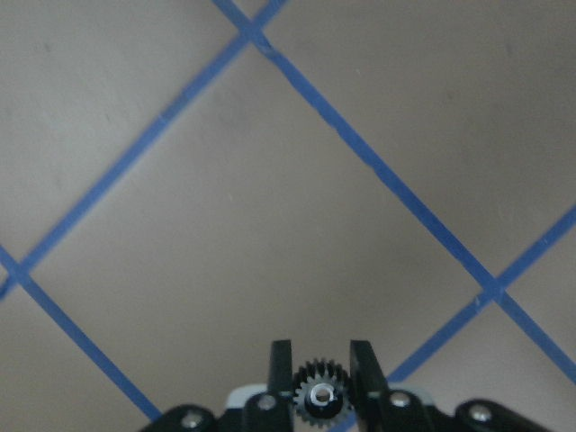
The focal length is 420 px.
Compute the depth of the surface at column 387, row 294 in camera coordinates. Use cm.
approx. 29.2 cm

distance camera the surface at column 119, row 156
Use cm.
approx. 29.6 cm

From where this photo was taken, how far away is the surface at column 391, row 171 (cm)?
approx. 28.6 cm

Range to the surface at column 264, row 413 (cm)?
approx. 10.9 cm

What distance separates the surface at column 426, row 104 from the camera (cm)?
approx. 28.2 cm

